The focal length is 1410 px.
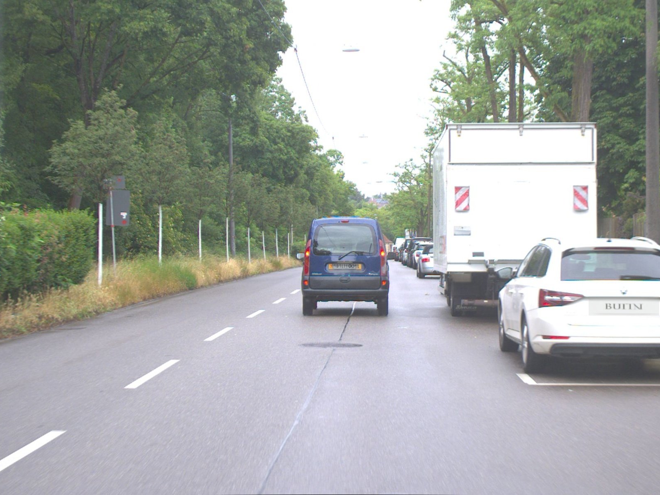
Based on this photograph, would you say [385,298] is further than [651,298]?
Yes

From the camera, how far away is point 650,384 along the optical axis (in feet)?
47.0

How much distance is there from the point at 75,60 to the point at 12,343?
48.3m

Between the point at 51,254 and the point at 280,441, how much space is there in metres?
15.2

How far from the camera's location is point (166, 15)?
168ft

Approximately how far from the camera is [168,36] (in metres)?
51.4

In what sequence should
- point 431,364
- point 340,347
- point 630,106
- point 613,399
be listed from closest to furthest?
point 613,399 → point 431,364 → point 340,347 → point 630,106

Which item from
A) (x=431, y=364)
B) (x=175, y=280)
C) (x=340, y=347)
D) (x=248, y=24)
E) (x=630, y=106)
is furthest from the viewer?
(x=248, y=24)

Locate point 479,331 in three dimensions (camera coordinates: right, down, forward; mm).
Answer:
(2332, 1291, 21960)

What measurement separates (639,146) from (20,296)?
28.6m

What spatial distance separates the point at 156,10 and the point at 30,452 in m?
42.8

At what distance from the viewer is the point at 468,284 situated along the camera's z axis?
23.9 metres

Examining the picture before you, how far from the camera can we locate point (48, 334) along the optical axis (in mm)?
22747

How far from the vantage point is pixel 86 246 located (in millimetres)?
27235

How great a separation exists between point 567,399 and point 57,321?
1353cm

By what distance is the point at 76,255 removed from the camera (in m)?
26.7

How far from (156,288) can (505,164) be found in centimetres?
1339

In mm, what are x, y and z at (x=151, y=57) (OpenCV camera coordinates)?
(-7346, -7760, 57992)

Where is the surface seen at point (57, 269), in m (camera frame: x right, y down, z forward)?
(-4.91, 0.39, 25.49)

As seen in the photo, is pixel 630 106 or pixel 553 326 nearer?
pixel 553 326

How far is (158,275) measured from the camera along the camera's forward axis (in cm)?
3614

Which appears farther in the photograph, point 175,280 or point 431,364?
point 175,280

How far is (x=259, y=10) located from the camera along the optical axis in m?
56.2
